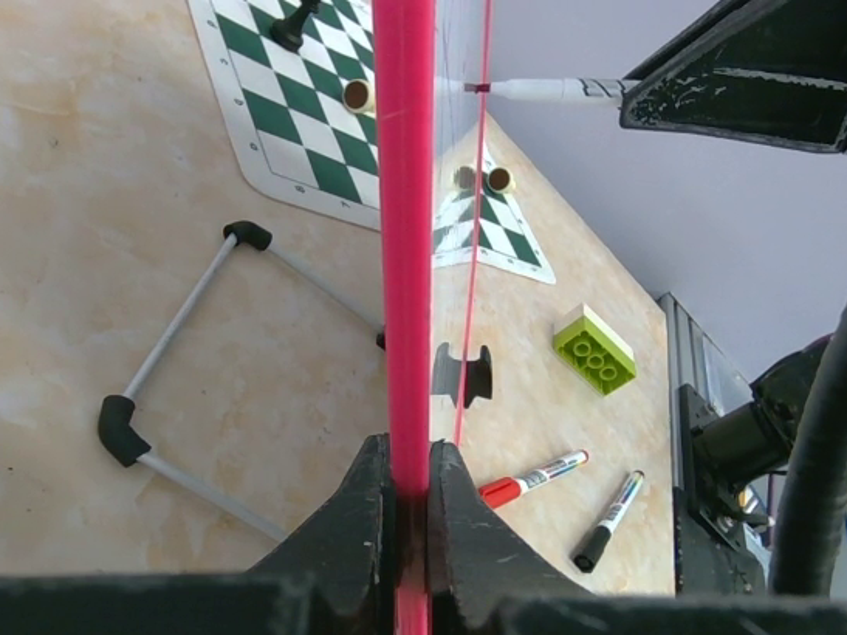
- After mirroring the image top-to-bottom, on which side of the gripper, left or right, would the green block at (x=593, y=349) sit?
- Right.
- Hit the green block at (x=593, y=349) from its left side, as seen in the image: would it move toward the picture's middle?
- No.
